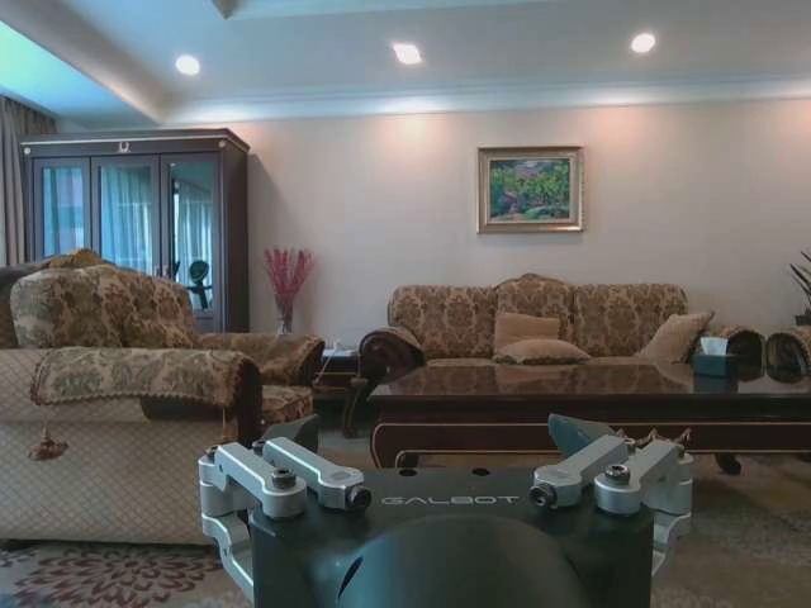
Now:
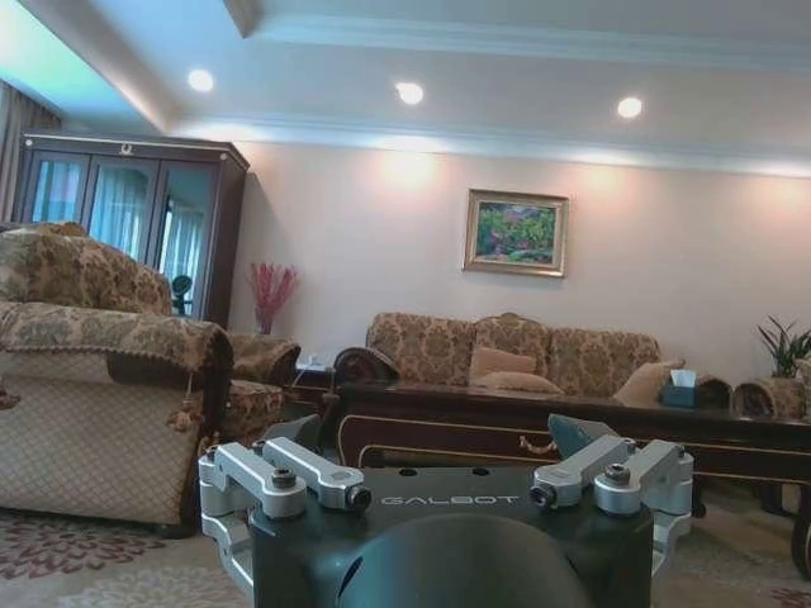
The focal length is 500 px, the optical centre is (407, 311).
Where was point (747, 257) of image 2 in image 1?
[776, 191]
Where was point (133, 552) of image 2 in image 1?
[194, 578]
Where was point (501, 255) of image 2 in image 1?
[516, 214]
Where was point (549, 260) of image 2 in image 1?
[566, 214]
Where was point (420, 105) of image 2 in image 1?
[419, 65]
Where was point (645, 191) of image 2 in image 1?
[664, 131]
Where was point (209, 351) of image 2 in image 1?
[237, 381]
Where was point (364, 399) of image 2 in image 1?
[394, 408]
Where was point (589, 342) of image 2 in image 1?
[613, 297]
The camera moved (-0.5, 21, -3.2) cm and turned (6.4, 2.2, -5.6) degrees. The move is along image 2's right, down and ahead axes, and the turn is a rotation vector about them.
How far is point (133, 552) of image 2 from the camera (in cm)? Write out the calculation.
In image 1: (194, 578)
Lens distortion: small
Without the rotation = (194, 578) rotated by (-6.4, -2.2, 5.6) degrees = (125, 635)
Shift in y = 635 - 552 = 83 px
Pixels from centre = 635 - 311 = 324 px
Depth = (focal length * move down - pixels from centre * move ahead) / shift = (500 * 21 - 324 * (-3.2)) / 83 = (10500 - (-1036.8)) / 83 = 11536.8 / 83 = 139.0 cm
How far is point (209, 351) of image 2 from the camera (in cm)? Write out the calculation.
In image 1: (237, 381)
Lens distortion: small
Without the rotation = (237, 381) rotated by (-6.4, -2.2, 5.6) degrees = (202, 422)
Shift in y = 422 - 351 = 71 px
Pixels from centre = 422 - 311 = 111 px
Depth = (focal length * move down - pixels from centre * move ahead) / shift = (500 * 21 - 111 * (-3.2)) / 71 = (10500 - (-355.2)) / 71 = 10855.2 / 71 = 152.9 cm
